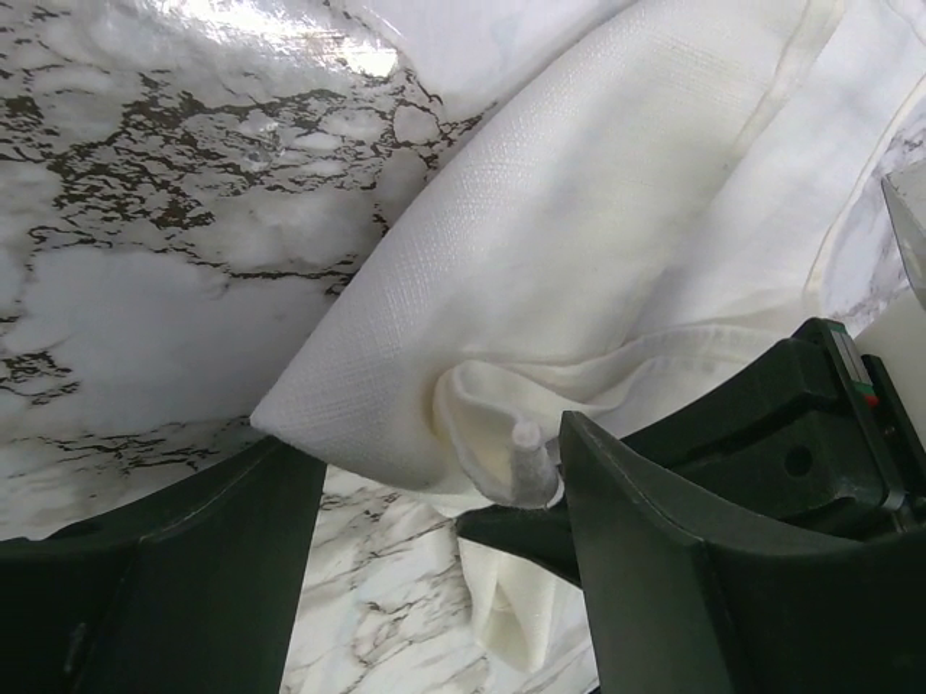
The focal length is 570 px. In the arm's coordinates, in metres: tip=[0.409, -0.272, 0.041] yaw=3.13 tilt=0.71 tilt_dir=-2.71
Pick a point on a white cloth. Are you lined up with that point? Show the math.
White cloth: at (530, 460)
Spot straight below the gripper: (442, 425)
Offset right in the image ≈ 0.010 m
Offset up in the image ≈ 0.000 m
Image right, in the arm's axes = (cos(yaw), sin(yaw)) = (cos(3.13), sin(3.13)) = (-1.000, 0.012)
Image up, in the arm's axes = (-sin(yaw), cos(yaw)) = (-0.012, -1.000)
Move = offset right · image right + offset up · image up = 0.010 · (-1.000, 0.012) + 0.000 · (-0.012, -1.000) = (-0.010, 0.000) m
Goal = tip + move = (0.409, -0.272) + (-0.010, 0.000) = (0.399, -0.272) m
Distance to move = √((-0.010)² + 0.000²) = 0.010 m
Lined up (within 0.02 m)? 0.010 < 0.02, so yes
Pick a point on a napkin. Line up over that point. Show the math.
Napkin: at (579, 246)
Spot straight below the gripper: (442, 425)
Offset right in the image ≈ 0.063 m
Offset up in the image ≈ 0.030 m
Image right, in the arm's axes = (cos(yaw), sin(yaw)) = (cos(3.13), sin(3.13)) = (-1.000, 0.012)
Image up, in the arm's axes = (-sin(yaw), cos(yaw)) = (-0.012, -1.000)
Move = offset right · image right + offset up · image up = 0.063 · (-1.000, 0.012) + 0.030 · (-0.012, -1.000) = (-0.063, -0.029) m
Goal = tip + move = (0.409, -0.272) + (-0.063, -0.029) = (0.346, -0.301) m
Distance to move = √((-0.063)² + (-0.029)²) = 0.069 m
Lined up before moving (within 0.02 m)? 0.069 ≥ 0.02, so no
